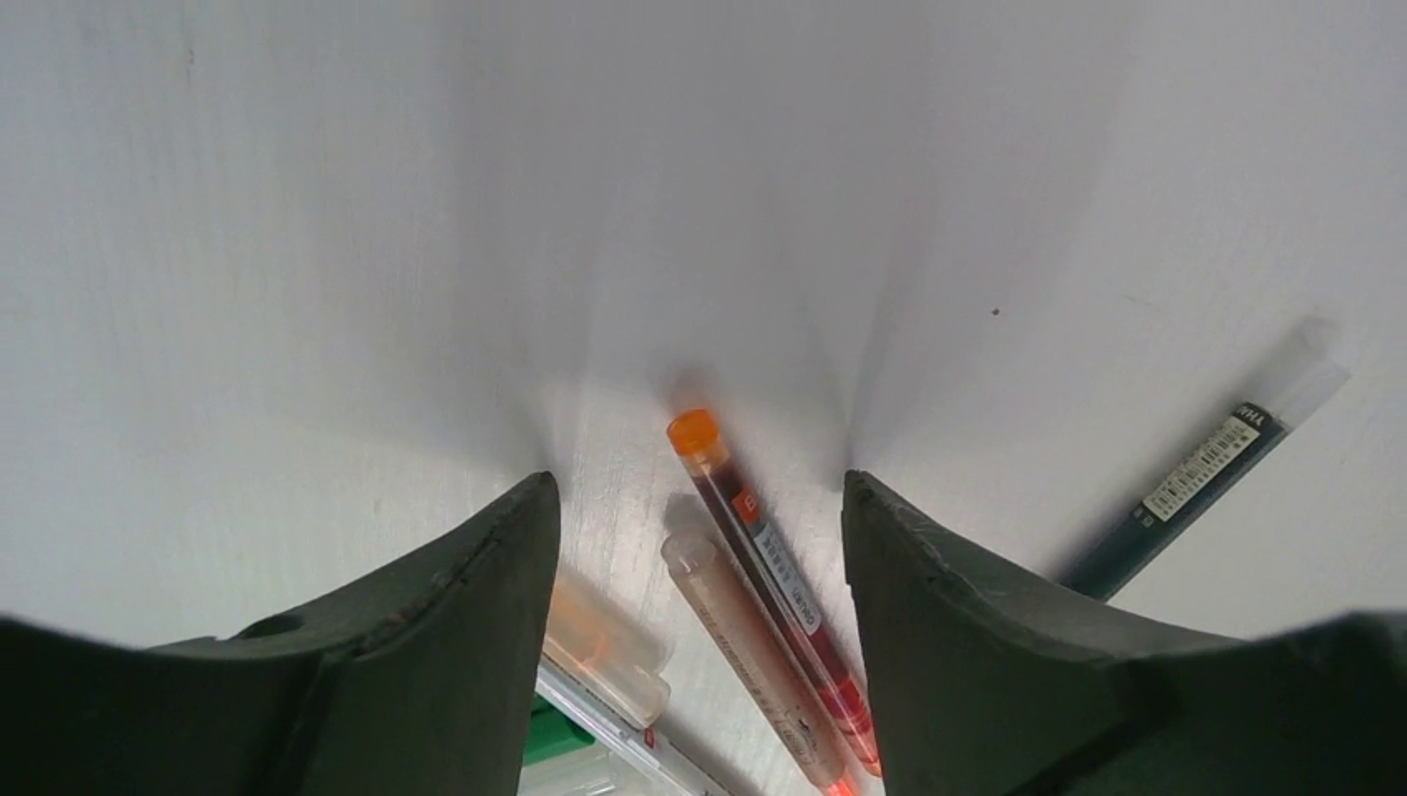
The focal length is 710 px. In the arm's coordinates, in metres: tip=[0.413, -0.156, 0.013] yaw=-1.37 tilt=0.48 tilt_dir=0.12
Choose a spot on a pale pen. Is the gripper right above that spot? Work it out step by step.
Pale pen: at (744, 652)
Going straight down, the gripper lands at: (699, 485)
Offset right in the image ~ 0.009 m
Offset up in the image ~ -0.044 m
Image right, in the arm's axes = (cos(yaw), sin(yaw)) = (cos(-1.37), sin(-1.37)) = (0.199, -0.980)
Image up, in the arm's axes = (-sin(yaw), cos(yaw)) = (0.980, 0.199)
Move = offset right * image right + offset up * image up = 0.009 * (0.199, -0.980) + (-0.044) * (0.980, 0.199) = (-0.041, -0.018) m
New position = tip + move = (0.413, -0.156) + (-0.041, -0.018) = (0.372, -0.174) m
Length of the move = sqrt((-0.041)**2 + (-0.018)**2) = 0.045 m
Lined up (within 0.02 m)? 0.045 >= 0.02, so no
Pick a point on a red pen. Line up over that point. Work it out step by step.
Red pen: at (769, 584)
Going straight down, the gripper lands at: (699, 485)
Offset right in the image ~ 0.015 m
Offset up in the image ~ -0.026 m
Image right, in the arm's axes = (cos(yaw), sin(yaw)) = (cos(-1.37), sin(-1.37)) = (0.199, -0.980)
Image up, in the arm's axes = (-sin(yaw), cos(yaw)) = (0.980, 0.199)
Move = offset right * image right + offset up * image up = 0.015 * (0.199, -0.980) + (-0.026) * (0.980, 0.199) = (-0.022, -0.020) m
New position = tip + move = (0.413, -0.156) + (-0.022, -0.020) = (0.391, -0.176) m
Length of the move = sqrt((-0.022)**2 + (-0.020)**2) = 0.030 m
Lined up to begin with (within 0.02 m)? 0.030 >= 0.02, so no
